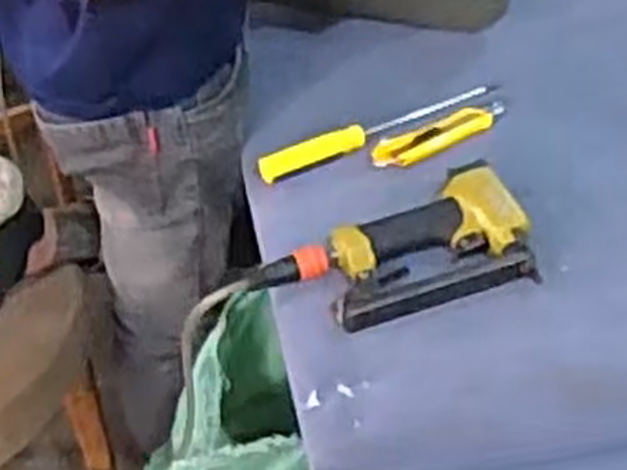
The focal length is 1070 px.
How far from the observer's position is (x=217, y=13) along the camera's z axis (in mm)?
1024

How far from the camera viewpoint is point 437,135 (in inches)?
43.89

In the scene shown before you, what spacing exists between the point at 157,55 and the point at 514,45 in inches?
18.55

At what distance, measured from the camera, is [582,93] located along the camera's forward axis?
1.17 m

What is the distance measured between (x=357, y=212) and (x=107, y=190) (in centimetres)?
26.1

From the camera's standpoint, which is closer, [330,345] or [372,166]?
[330,345]

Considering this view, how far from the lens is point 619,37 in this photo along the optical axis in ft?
4.14

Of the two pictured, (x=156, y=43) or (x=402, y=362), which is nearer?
(x=402, y=362)

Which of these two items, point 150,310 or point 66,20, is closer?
point 66,20

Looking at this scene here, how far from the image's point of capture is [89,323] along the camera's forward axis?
1285mm

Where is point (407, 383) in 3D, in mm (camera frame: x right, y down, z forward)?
(79, 124, 896)

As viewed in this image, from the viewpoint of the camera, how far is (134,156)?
1.06 meters

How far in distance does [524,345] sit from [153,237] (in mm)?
431

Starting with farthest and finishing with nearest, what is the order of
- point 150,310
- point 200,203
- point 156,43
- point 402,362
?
point 150,310 > point 200,203 > point 156,43 > point 402,362

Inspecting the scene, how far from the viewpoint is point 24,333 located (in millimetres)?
1211

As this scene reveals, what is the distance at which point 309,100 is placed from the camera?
115.7 centimetres

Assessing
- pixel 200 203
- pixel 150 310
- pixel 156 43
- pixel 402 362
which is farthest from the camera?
pixel 150 310

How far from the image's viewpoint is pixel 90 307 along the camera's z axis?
1290 mm

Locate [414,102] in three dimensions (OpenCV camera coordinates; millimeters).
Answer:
(110, -144, 1177)

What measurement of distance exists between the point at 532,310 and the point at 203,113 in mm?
370

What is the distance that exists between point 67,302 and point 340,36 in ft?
1.47

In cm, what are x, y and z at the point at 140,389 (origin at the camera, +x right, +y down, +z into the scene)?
(-23.5, 21.0, 144.1)

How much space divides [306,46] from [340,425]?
0.54 metres
